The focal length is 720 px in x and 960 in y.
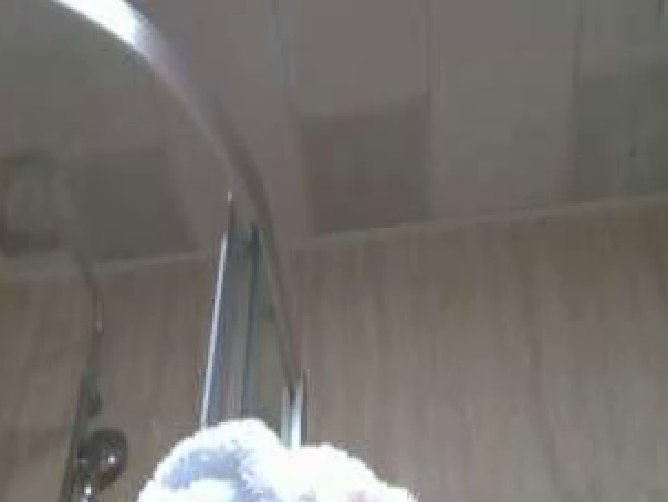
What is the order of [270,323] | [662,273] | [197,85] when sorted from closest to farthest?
1. [197,85]
2. [270,323]
3. [662,273]

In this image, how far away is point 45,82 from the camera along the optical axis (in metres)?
1.583

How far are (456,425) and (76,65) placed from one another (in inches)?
39.41

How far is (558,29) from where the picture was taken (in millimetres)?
1558

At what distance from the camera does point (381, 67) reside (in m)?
1.586

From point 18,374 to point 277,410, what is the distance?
2.358 ft

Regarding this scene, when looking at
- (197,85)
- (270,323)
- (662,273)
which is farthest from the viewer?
(662,273)

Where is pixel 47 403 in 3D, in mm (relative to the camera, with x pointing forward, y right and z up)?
(1681, -698, -275)

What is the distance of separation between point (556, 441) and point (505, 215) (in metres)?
0.479

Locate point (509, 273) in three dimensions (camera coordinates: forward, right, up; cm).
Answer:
(174.0, 40.4, -4.1)

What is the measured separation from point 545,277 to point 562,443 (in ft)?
1.118

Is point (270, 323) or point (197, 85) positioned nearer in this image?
point (197, 85)

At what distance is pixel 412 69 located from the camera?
1.594 metres

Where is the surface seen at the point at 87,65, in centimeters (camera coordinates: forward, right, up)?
(155.6, -53.8, 30.2)

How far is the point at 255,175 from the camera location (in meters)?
1.281

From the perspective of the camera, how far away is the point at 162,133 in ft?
5.434

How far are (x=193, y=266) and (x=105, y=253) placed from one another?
9.35 inches

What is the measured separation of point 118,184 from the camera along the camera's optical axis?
1.735 meters

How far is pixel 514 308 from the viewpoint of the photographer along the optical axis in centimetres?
168.3

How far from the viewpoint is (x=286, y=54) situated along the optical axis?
1561 millimetres

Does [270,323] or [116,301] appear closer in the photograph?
[270,323]

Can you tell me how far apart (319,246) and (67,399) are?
684mm

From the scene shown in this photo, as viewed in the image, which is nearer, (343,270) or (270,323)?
(270,323)
